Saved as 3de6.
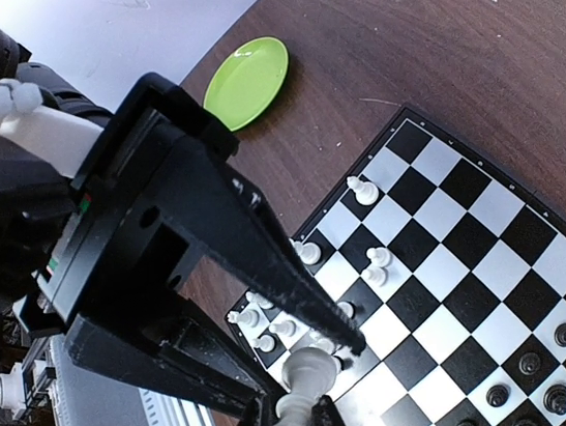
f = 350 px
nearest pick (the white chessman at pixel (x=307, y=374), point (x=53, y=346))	the white chessman at pixel (x=307, y=374)
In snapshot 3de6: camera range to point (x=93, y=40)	51.2 centimeters
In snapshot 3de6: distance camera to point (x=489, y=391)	18.7 centimeters
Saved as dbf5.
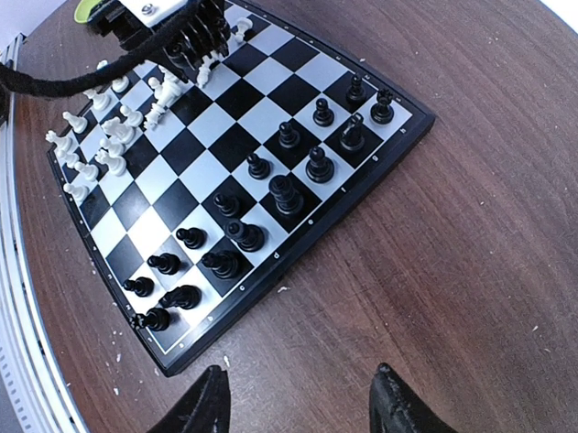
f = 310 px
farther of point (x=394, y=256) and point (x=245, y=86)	point (x=245, y=86)
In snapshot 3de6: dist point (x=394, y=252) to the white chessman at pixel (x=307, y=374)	17.9 centimeters
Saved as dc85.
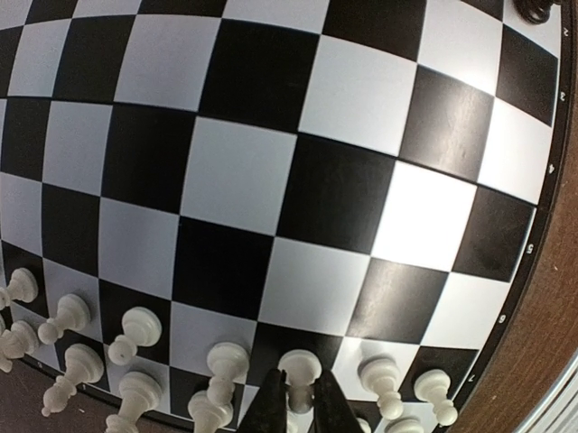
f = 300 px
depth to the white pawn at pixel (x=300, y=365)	9.8 centimeters
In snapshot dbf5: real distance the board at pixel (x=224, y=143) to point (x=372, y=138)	11.1 centimeters
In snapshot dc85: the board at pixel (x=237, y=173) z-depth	9.0 centimeters
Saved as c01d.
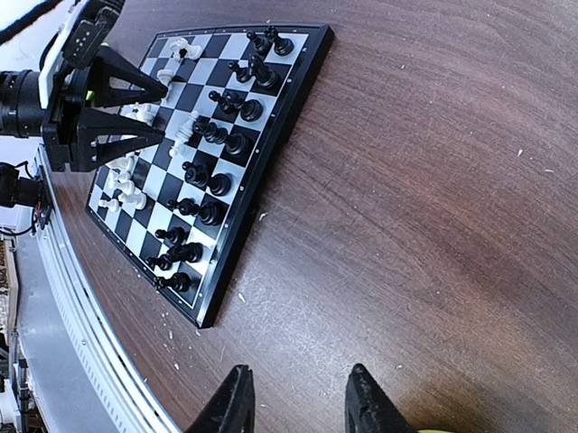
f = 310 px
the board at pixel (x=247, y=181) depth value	23.5 centimeters
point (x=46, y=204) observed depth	49.4 centimeters
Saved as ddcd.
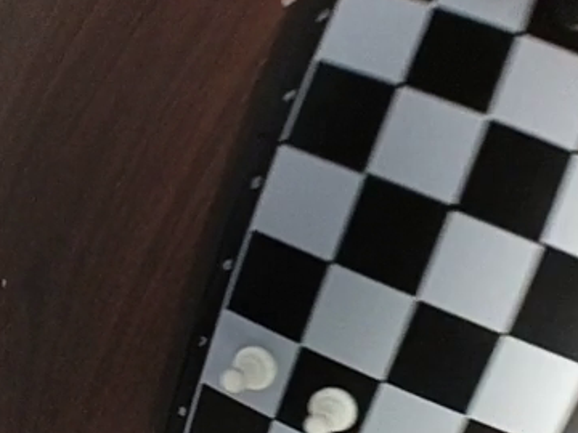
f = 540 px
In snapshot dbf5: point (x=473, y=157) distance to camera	21.2 centimeters
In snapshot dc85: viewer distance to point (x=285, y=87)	8.4 centimeters
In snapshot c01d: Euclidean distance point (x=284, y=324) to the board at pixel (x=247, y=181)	11.4 centimeters
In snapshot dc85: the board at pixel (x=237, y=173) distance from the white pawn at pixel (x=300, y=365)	6.8 centimeters
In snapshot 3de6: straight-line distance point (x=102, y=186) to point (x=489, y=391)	24.9 centimeters
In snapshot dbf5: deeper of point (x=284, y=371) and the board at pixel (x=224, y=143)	the board at pixel (x=224, y=143)
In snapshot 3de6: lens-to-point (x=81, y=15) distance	46.6 centimeters
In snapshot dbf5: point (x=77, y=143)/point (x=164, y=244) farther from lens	point (x=77, y=143)
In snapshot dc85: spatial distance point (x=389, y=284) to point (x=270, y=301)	4.1 centimeters
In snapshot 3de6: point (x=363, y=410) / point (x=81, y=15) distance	67.7 centimeters
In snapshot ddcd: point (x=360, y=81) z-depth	18.1 centimeters
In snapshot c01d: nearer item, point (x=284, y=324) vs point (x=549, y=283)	point (x=549, y=283)
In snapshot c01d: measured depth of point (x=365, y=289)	19.7 centimeters
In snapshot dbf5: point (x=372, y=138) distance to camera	21.3 centimeters
